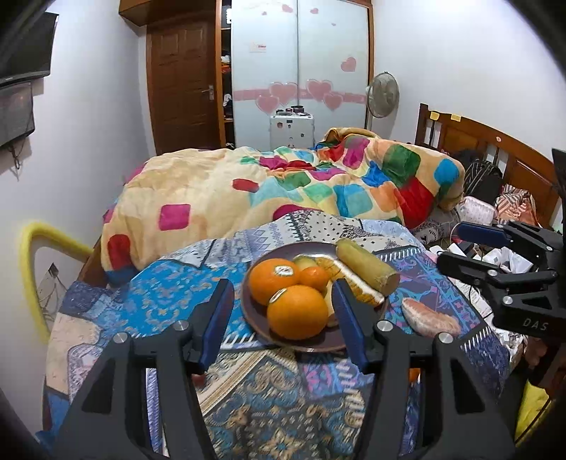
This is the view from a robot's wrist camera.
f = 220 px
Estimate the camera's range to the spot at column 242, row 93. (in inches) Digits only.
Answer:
66.2
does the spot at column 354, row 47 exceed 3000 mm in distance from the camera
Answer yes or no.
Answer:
no
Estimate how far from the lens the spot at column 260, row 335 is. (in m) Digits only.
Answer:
0.237
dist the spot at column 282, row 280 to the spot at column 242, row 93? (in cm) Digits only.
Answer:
196.5
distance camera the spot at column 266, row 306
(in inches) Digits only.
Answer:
10.4
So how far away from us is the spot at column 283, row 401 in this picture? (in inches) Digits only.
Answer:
6.6
